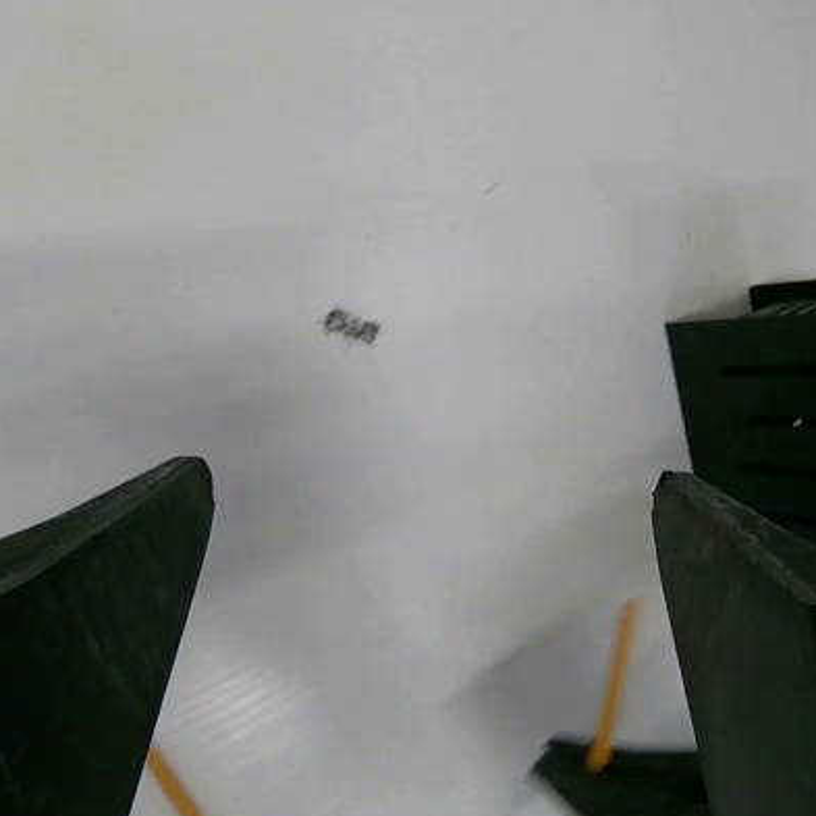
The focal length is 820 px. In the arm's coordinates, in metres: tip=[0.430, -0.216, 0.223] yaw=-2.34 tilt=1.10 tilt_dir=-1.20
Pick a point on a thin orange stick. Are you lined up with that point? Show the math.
Thin orange stick: pixel (173, 785)
Going straight down, the gripper lands at: (102, 457)
Offset right in the picture ≈ 0.032 m
Offset up in the picture ≈ -0.131 m
Picture right, in the arm's axes = (cos(yaw), sin(yaw)) = (cos(-2.34), sin(-2.34)) = (-0.696, -0.718)
Picture up, in the arm's axes = (-sin(yaw), cos(yaw)) = (0.718, -0.696)
Move = offset right × picture right + offset up × picture up = 0.032 × (-0.696, -0.718) + (-0.131) × (0.718, -0.696) = (-0.116, 0.068) m
Goal = tip + move = (0.430, -0.216) + (-0.116, 0.068) = (0.314, -0.148) m
Distance to move = √((-0.116)² + 0.068²) = 0.134 m
Lined up (within 0.02 m)? 0.134 ≥ 0.02, so no
